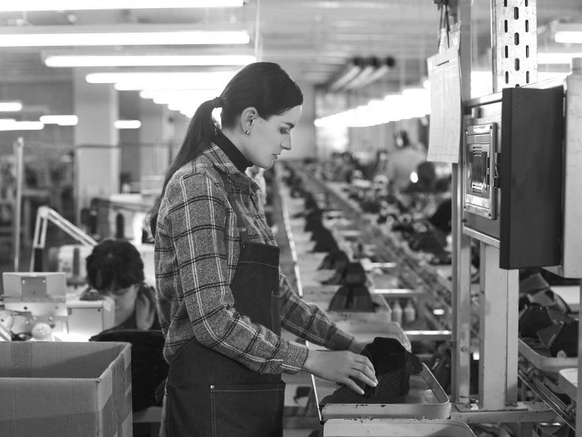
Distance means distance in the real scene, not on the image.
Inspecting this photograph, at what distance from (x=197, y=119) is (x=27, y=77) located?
23.1 m

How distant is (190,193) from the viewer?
172 centimetres

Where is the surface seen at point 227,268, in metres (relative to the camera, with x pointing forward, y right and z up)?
(1.74, -0.15, -0.11)

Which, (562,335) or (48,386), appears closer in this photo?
(48,386)

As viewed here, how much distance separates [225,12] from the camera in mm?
11958

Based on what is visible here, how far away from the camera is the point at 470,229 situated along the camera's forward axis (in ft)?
6.70

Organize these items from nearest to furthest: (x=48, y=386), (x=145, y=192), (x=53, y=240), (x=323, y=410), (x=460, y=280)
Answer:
1. (x=48, y=386)
2. (x=323, y=410)
3. (x=460, y=280)
4. (x=145, y=192)
5. (x=53, y=240)

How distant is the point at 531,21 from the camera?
78.7 inches

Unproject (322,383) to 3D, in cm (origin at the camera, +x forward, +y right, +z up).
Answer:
(219, 9, -47)

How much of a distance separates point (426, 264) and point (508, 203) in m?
3.61

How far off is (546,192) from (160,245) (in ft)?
2.85

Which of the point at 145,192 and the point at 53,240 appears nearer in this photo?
the point at 145,192

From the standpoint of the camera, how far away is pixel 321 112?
26.5 meters

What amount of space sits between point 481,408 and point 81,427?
1.14m

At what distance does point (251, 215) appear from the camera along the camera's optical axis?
189cm

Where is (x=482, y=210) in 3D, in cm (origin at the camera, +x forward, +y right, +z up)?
(190, 48, 2)

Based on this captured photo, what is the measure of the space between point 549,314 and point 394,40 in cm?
1166

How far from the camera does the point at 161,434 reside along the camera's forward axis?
6.56 ft

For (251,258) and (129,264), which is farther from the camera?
(129,264)

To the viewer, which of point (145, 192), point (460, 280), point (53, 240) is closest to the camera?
point (460, 280)

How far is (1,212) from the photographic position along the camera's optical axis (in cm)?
1349

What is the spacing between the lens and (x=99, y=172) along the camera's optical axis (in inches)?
495

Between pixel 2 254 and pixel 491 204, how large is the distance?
10812 mm
